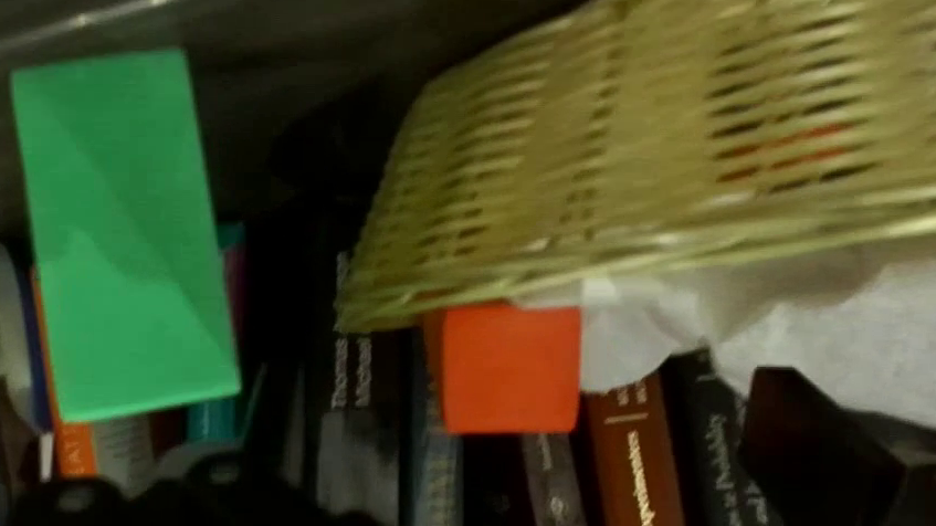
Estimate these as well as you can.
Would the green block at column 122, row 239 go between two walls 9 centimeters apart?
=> yes
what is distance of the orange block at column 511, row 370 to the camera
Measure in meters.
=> 0.211 meters
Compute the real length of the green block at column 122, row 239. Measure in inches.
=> 3.0 inches
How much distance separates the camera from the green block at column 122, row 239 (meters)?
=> 0.166 meters
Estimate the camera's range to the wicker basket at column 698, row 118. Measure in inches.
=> 6.3 inches
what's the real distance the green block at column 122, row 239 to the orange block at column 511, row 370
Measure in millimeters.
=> 103 millimeters
